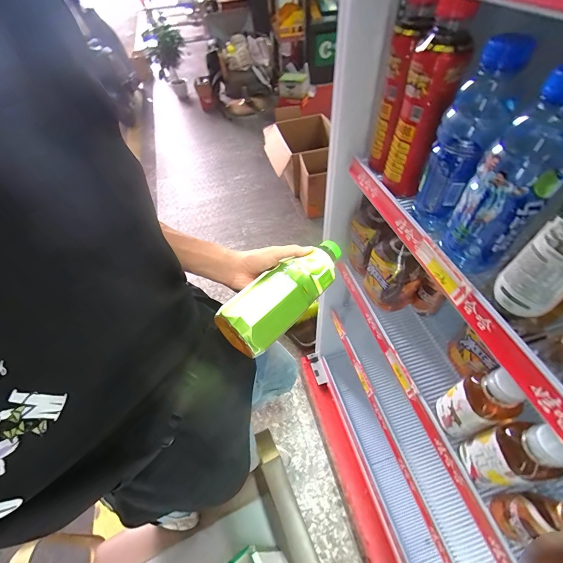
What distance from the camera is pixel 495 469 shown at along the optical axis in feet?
1.25

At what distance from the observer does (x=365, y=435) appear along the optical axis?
1.03m

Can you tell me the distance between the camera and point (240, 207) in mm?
2395

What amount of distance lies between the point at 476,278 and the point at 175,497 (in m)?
0.44

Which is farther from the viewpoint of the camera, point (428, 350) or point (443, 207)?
point (428, 350)

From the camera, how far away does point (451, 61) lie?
1.056 feet

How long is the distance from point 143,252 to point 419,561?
3.702ft

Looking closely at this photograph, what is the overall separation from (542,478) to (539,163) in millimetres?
354

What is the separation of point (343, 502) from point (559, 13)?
143.7 cm

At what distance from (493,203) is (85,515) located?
1850 mm

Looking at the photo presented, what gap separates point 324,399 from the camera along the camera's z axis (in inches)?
46.96

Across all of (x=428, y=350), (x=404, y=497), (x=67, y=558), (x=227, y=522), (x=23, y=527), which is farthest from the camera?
(x=67, y=558)

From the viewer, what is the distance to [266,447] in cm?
68.2

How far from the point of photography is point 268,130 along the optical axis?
8.694 ft

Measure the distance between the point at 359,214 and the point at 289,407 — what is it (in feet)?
3.56

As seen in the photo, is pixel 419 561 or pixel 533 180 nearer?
pixel 533 180

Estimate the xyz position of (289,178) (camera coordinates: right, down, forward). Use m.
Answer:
(0.069, -0.851, 2.418)

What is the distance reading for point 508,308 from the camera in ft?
0.98

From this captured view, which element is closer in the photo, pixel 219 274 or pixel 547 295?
pixel 547 295

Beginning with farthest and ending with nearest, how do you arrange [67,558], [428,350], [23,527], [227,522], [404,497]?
[67,558]
[404,497]
[227,522]
[428,350]
[23,527]

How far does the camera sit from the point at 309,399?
4.591 ft

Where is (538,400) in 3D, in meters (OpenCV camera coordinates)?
(0.242, 0.112, 0.275)

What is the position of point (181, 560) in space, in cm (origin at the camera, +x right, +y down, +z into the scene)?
(-25.6, 71.6, 74.9)
